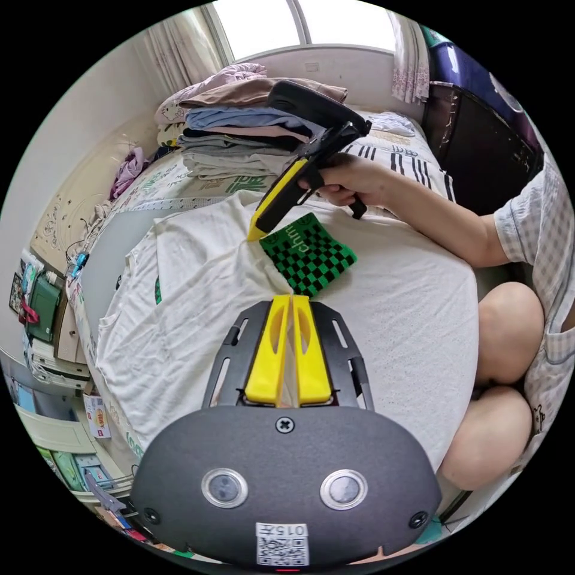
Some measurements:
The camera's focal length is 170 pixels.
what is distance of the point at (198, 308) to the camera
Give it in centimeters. 21.0 cm
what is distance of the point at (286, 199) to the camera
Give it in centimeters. 17.4 cm
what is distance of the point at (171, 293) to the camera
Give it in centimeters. 23.6 cm
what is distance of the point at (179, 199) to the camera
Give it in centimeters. 39.8 cm
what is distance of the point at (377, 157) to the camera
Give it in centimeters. 31.9 cm
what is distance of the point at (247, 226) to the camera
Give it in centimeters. 25.7 cm
